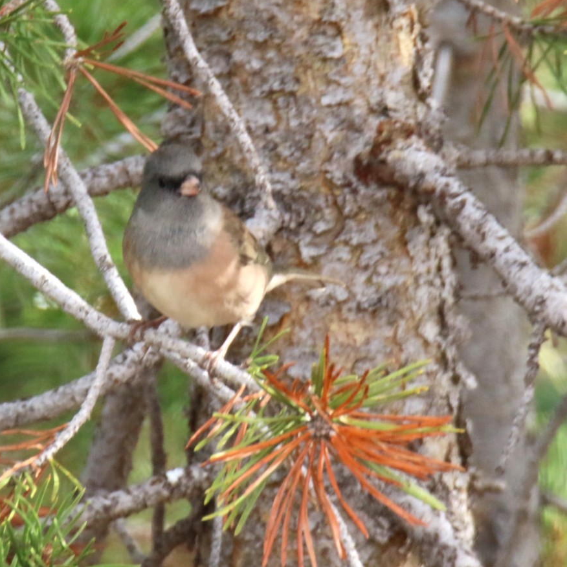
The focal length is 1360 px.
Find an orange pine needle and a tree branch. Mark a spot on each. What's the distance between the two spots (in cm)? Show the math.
Orange pine needle: pixel (120, 114), depth ≈ 64.2 cm
Tree branch: pixel (8, 224), depth ≈ 73.5 cm
Difference across the image ≈ 8.1 cm
Depth difference = 73.5 - 64.2 = 9.3 cm
Straight-line distance = √(difference across the image² + depth difference²) = √(8.1² + 9.3²) = 12.3 cm
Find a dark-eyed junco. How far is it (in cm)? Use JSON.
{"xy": [194, 246], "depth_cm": 70.2}
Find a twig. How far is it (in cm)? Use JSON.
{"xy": [36, 270], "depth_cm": 59.1}
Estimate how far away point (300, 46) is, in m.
0.700
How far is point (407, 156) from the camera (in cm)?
67.8
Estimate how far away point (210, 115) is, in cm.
72.5
